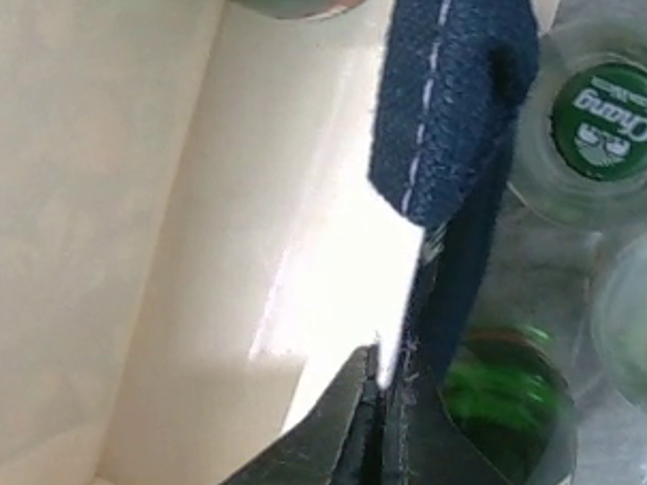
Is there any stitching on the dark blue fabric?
Yes, a pale line of stitching.
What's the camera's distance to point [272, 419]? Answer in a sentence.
In this image, the depth of point [272, 419] is roughly 0.394 m.
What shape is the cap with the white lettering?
Round.
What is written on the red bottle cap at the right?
The cap is green, not red; it says Chang.
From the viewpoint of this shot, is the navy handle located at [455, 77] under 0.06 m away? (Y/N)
N
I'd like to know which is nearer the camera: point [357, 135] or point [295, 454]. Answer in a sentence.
Checking point [357, 135] against point [295, 454], the one with less depth is point [295, 454].
